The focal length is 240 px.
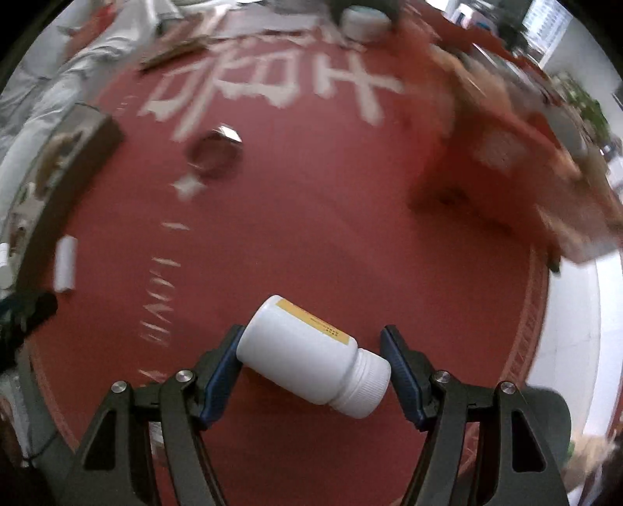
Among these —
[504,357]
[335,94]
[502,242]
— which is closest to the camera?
[504,357]

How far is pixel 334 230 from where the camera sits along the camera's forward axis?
139 millimetres

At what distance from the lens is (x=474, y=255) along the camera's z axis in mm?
137

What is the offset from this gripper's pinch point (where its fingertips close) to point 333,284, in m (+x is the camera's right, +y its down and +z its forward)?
(0.010, -0.027, 0.002)

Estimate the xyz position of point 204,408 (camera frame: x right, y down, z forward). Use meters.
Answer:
(-0.035, 0.046, 0.061)

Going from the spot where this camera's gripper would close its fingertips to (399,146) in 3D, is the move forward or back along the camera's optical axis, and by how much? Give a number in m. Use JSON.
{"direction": "forward", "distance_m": 0.028}

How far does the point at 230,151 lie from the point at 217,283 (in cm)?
9.5

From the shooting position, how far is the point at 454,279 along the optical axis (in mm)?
133

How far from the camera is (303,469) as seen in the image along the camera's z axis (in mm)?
103

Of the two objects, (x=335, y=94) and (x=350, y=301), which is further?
(x=335, y=94)

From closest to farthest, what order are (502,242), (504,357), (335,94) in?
(504,357)
(502,242)
(335,94)

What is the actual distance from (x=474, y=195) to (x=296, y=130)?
0.433ft

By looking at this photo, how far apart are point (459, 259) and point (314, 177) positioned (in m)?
0.109

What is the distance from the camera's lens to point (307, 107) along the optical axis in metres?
0.166

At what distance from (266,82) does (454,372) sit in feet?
0.922

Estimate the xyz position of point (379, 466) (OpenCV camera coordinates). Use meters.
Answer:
(0.039, 0.121, 0.103)

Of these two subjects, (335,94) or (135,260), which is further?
(335,94)

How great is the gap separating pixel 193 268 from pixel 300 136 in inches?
4.62

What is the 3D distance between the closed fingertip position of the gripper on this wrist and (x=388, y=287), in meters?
0.048

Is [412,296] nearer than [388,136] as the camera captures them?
Yes

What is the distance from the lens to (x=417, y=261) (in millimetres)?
135

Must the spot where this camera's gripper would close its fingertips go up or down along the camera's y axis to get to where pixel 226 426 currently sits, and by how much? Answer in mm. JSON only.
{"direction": "down", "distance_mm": 55}

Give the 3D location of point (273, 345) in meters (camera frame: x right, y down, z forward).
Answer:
(-0.015, 0.030, 0.086)

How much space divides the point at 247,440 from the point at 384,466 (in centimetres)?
8.4

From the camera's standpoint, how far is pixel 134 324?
121 mm

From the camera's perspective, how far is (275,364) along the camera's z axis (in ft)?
0.281

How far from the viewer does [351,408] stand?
0.082 meters
